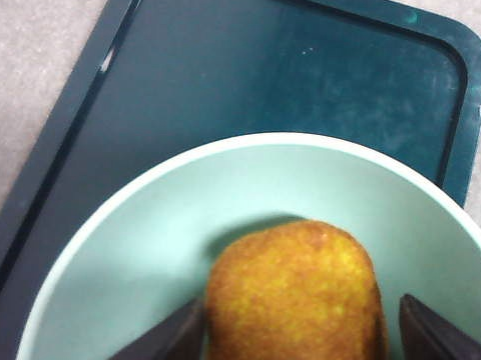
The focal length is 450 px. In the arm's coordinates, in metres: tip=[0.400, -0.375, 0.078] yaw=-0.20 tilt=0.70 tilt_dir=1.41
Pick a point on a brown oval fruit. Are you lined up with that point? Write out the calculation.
Brown oval fruit: at (297, 341)
Where the gripper would land if lowered vertically: (306, 309)
Offset right in the image ≈ -0.002 m
Offset up in the image ≈ -0.009 m
Image right, in the arm's axes = (cos(yaw), sin(yaw)) = (cos(-0.20), sin(-0.20)) = (0.980, -0.199)
Image up, in the arm's axes = (-sin(yaw), cos(yaw)) = (0.199, 0.980)
Move = offset right × image right + offset up × image up = -0.002 × (0.980, -0.199) + (-0.009) × (0.199, 0.980) = (-0.004, -0.008) m
New position = tip + move = (0.400, -0.375) + (-0.004, -0.008) = (0.396, -0.383) m
Length of the move = √((-0.004)² + (-0.008)²) = 0.009 m
Lined up (within 0.02 m)? 0.009 < 0.02, so yes
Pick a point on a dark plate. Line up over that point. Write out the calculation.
Dark plate: at (276, 70)
Where the gripper would land if lowered vertically: (306, 309)
Offset right in the image ≈ -0.013 m
Offset up in the image ≈ 0.104 m
Image right, in the arm's axes = (cos(yaw), sin(yaw)) = (cos(-0.20), sin(-0.20)) = (0.980, -0.199)
Image up, in the arm's axes = (-sin(yaw), cos(yaw)) = (0.199, 0.980)
Move = offset right × image right + offset up × image up = -0.013 × (0.980, -0.199) + 0.104 × (0.199, 0.980) = (0.008, 0.105) m
New position = tip + move = (0.400, -0.375) + (0.008, 0.105) = (0.408, -0.270) m
Length of the move = √(0.008² + 0.105²) = 0.105 m
Lined up already (within 0.02 m)? 0.105 ≥ 0.02, so no
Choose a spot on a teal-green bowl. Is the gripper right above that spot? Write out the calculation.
Teal-green bowl: at (135, 249)
Where the gripper would land if lowered vertically: (306, 309)
Offset right in the image ≈ -0.046 m
Offset up in the image ≈ 0.016 m
Image right, in the arm's axes = (cos(yaw), sin(yaw)) = (cos(-0.20), sin(-0.20)) = (0.980, -0.199)
Image up, in the arm's axes = (-sin(yaw), cos(yaw)) = (0.199, 0.980)
Move = offset right × image right + offset up × image up = -0.046 × (0.980, -0.199) + 0.016 × (0.199, 0.980) = (-0.042, 0.025) m
New position = tip + move = (0.400, -0.375) + (-0.042, 0.025) = (0.358, -0.350) m
Length of the move = √((-0.042)² + 0.025²) = 0.049 m
Lined up (within 0.02 m)? 0.049 ≥ 0.02, so no
